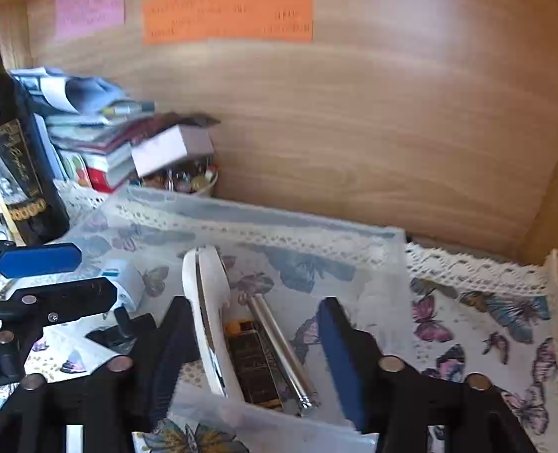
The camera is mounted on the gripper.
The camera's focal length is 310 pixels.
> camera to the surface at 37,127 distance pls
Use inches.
9.8 in
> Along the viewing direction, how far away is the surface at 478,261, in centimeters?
27.3 cm
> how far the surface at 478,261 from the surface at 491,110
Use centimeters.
16.0 cm
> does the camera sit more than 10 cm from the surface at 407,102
yes
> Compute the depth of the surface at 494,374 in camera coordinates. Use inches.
7.5 in
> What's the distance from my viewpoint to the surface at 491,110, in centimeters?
25.3 cm
